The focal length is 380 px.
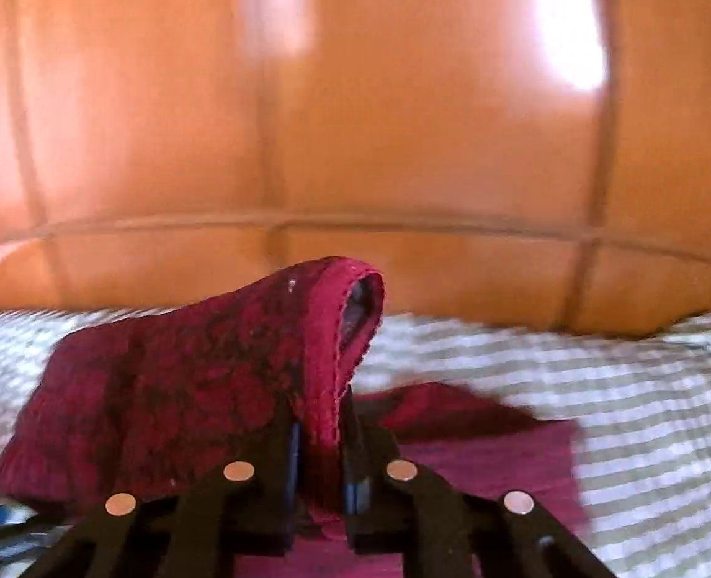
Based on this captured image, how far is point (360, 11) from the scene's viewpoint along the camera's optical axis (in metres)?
0.32

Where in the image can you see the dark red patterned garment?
(190, 385)

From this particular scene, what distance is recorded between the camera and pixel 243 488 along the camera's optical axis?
0.07 m

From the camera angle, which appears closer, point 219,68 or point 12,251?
point 219,68

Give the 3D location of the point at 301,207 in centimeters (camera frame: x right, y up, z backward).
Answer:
(-6.0, 9.3, -42.8)

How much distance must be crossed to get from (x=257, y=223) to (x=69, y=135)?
0.29 metres

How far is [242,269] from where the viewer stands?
461 millimetres

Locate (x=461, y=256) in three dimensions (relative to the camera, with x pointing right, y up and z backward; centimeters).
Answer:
(13.4, 4.1, -46.6)

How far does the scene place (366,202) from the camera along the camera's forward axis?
0.43m

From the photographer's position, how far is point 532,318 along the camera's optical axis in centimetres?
50.3

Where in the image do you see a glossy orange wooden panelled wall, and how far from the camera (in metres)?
(314, 75), 0.353 metres

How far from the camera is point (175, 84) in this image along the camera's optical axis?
34.7cm

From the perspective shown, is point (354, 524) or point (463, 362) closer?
point (354, 524)

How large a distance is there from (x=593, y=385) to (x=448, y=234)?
249 mm

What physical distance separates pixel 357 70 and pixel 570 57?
0.849 feet

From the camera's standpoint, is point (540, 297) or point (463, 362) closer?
point (463, 362)

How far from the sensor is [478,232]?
1.479 ft

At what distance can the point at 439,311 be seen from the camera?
495 millimetres

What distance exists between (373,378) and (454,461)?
0.433 feet
